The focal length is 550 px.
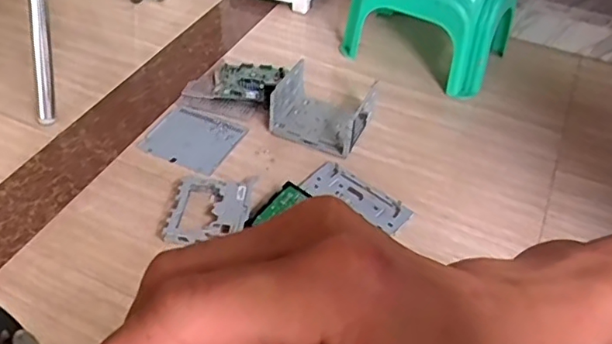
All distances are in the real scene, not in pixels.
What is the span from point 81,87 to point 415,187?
736mm

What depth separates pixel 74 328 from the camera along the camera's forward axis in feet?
2.72

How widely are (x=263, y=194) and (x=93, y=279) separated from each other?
326 millimetres

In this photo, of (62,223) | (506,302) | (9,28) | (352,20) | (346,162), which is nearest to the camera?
(506,302)

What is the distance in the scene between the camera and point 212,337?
0.453ft

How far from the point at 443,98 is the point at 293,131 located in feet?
1.07

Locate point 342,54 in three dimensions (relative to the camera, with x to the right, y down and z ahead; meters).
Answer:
(0.083, -0.269, 1.275)

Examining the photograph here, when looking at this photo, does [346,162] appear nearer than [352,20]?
Yes

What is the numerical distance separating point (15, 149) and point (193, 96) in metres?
0.36

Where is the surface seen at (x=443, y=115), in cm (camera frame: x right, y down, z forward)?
(28.1, -11.5, 114.6)

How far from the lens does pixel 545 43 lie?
4.025 feet

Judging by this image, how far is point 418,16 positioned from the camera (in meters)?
1.15

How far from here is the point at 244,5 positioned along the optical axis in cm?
139.8

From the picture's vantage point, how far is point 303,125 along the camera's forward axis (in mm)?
1123

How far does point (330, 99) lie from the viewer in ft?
3.84

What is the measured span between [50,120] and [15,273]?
14.07 inches

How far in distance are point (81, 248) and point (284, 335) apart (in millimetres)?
858

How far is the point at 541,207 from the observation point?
3.239 feet

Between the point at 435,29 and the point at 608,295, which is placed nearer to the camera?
the point at 608,295

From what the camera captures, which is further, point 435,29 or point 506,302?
point 435,29

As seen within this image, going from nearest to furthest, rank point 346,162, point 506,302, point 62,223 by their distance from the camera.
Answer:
point 506,302 < point 62,223 < point 346,162

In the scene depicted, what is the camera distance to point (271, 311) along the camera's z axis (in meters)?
0.14

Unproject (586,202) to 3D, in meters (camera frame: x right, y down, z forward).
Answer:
(0.500, 0.055, 1.004)
